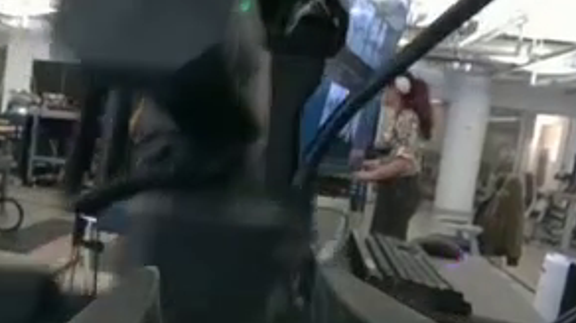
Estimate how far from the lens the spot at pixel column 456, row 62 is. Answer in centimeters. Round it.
531
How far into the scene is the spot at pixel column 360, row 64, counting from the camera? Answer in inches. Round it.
48
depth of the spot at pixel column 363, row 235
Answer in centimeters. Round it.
132
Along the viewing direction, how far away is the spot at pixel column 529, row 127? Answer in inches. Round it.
211
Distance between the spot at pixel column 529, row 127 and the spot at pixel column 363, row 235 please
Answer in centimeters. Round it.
439
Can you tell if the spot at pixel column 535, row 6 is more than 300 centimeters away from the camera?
Yep.
